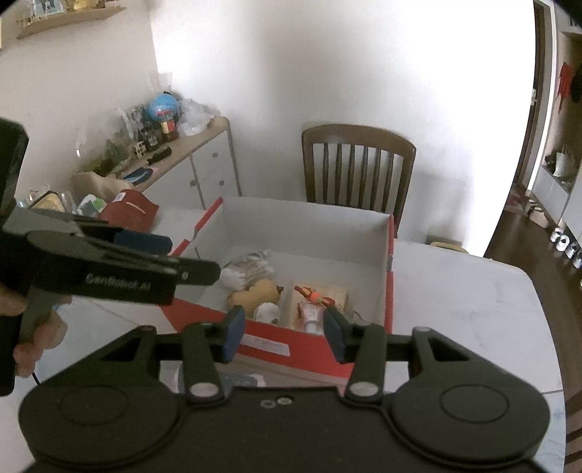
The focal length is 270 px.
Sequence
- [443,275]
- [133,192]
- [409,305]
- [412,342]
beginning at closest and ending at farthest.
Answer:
[412,342] → [409,305] → [443,275] → [133,192]

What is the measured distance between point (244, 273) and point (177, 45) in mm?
1162

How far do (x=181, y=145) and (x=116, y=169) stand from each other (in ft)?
0.91

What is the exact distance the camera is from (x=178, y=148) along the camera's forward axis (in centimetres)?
93.6

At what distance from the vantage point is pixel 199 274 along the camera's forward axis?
176 millimetres

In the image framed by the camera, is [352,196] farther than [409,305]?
Yes

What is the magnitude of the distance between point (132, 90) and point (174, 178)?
543 millimetres

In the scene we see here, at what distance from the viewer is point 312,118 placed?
3.295 ft

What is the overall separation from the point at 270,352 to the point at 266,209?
22.6cm

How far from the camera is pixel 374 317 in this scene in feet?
1.20

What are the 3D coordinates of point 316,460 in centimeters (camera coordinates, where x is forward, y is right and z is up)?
(3.7, 0.6, -3.7)

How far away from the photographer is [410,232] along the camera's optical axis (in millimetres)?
1212

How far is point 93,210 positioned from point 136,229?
0.24m

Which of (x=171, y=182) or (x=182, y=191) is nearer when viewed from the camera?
(x=171, y=182)

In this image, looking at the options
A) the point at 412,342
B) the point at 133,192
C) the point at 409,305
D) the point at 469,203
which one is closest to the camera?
the point at 412,342

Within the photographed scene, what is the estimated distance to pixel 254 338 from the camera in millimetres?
288

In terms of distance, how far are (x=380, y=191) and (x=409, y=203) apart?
17.0 centimetres

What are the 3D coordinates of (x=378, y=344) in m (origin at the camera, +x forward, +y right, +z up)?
(0.079, 0.030, -0.030)

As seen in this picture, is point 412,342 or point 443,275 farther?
point 443,275

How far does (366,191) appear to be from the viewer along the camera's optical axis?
43.75 inches

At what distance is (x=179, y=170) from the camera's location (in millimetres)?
857

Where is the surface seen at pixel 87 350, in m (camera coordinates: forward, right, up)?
(0.344, -0.334, -0.171)

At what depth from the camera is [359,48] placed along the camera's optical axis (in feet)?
2.48
